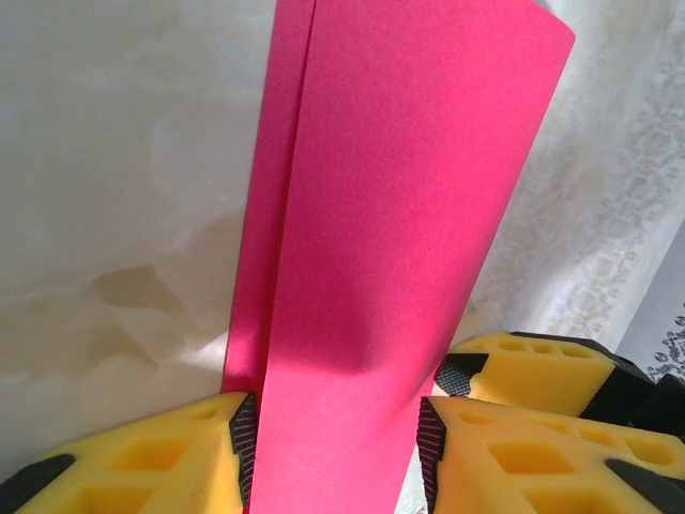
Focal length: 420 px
How far into the scene is the surface at (588, 315), counting from the camera in m? Tell me briefly.

0.323m or so.

Estimate the distance from the camera to the paper located at (385, 214). Use m. Tell me briefly.

About 0.099m.

What's the distance from my viewpoint to the surface at (573, 468) in m? Tell me briefly.

Maybe 0.062m.

How much distance separates the camera from the surface at (610, 280) in m? Answer in a sentence.

I'd estimate 0.327m.

